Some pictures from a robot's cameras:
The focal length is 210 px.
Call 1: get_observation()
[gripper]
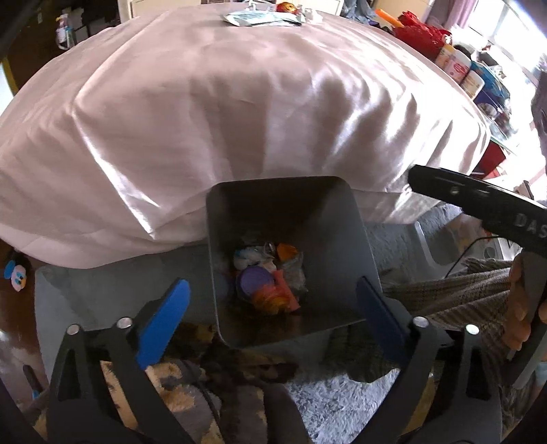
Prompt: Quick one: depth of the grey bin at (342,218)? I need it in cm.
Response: From the viewpoint of this photo, the grey bin at (342,218) is 29.8cm away.

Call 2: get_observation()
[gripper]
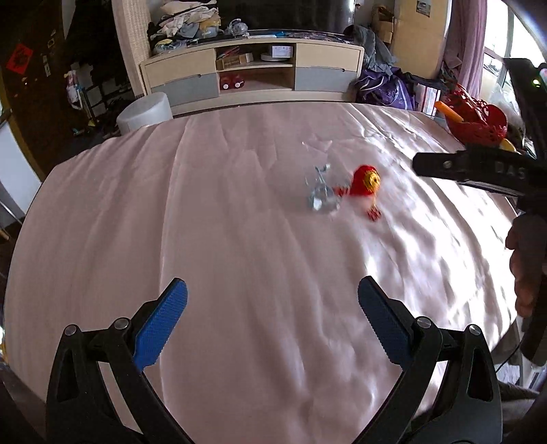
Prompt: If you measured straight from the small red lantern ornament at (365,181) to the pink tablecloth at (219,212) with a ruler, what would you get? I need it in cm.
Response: The small red lantern ornament at (365,181) and the pink tablecloth at (219,212) are 16.2cm apart.

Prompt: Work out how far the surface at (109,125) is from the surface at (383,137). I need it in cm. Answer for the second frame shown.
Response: Going straight from the surface at (109,125) to the surface at (383,137) covers 190.0cm.

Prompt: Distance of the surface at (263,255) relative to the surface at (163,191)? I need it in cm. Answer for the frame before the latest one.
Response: The distance of the surface at (163,191) from the surface at (263,255) is about 25.0cm.

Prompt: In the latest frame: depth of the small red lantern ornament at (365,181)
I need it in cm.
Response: Relative to the camera, the small red lantern ornament at (365,181) sits at a depth of 21.5cm.

